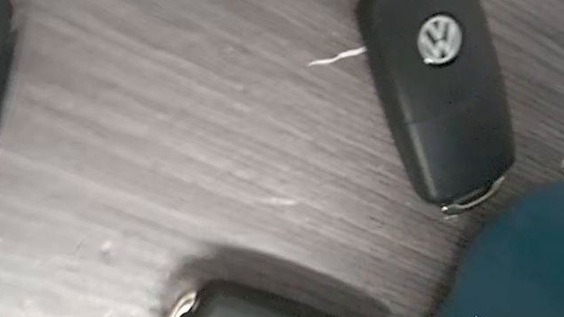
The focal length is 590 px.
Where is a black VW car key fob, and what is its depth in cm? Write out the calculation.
Location: (419, 13)
Opposite edges: (383, 107), (500, 70)
Span in the image = √((500 − 383)² + (107 − 70)²) = 123 px
Actual span ≈ 3.4 cm
Depth = focal length × actual span ÷ span in the image = 590 × 3.4 ÷ 123 = 16.3 cm
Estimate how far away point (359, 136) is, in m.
0.181
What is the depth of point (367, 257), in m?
0.189
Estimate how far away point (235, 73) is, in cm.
16.9
